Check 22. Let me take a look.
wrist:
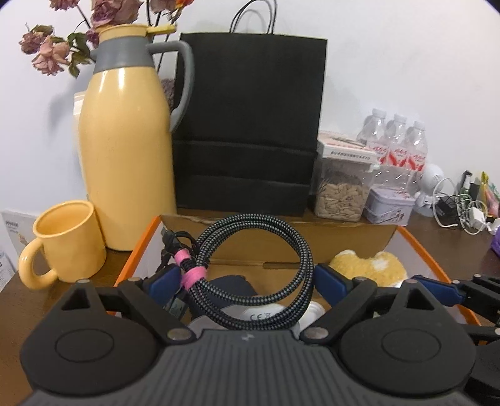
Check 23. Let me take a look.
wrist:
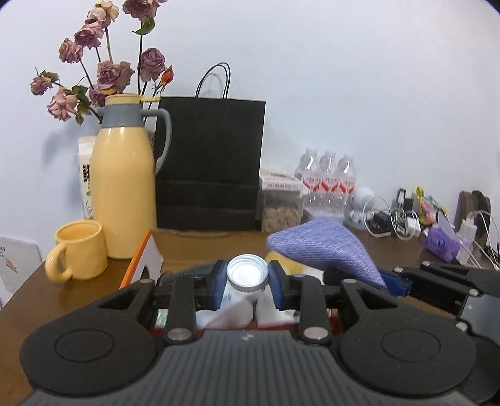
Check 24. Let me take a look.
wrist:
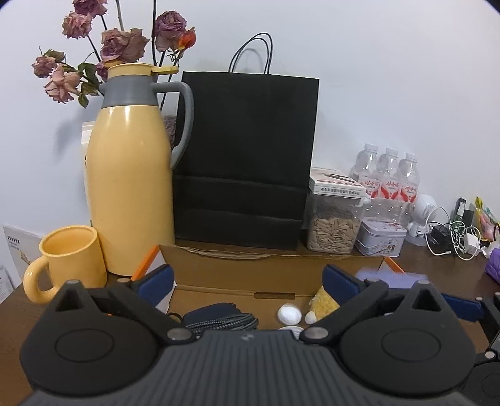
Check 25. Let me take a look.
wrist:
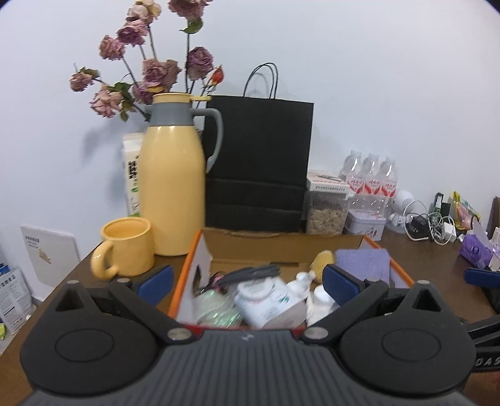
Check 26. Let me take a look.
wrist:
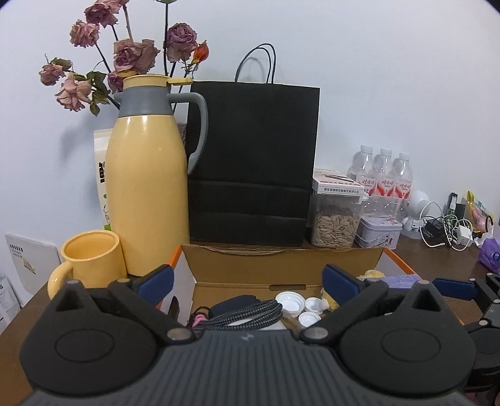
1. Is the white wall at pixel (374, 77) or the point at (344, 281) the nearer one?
The point at (344, 281) is closer to the camera.
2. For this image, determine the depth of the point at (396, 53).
I'd estimate 445 mm.
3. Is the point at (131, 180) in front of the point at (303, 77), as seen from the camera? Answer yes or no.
yes
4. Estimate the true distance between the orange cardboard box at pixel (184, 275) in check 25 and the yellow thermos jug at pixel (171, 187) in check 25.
Straight line: 185 mm.
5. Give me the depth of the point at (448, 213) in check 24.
Maybe 545 mm.
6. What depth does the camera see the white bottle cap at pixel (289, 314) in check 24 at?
I'd say 263 mm.
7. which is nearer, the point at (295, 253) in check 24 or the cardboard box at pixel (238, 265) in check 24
It's the cardboard box at pixel (238, 265) in check 24.
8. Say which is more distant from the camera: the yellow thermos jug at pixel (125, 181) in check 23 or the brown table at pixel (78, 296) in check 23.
The yellow thermos jug sits farther back.
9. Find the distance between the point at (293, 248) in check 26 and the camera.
I'd say 483 mm.
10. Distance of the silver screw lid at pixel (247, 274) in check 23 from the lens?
146 mm from the camera.
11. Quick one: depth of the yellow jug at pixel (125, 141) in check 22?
Around 246 mm.
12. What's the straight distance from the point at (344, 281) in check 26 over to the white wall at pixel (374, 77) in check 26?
Straight line: 598 mm.
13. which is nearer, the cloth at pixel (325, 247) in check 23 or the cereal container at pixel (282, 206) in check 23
Pretty sure it's the cloth.
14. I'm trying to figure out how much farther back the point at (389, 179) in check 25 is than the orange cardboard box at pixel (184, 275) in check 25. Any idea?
Approximately 340 mm.
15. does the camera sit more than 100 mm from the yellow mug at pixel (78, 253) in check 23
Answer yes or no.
yes
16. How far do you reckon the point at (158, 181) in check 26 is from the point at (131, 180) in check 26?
Approximately 41 mm.
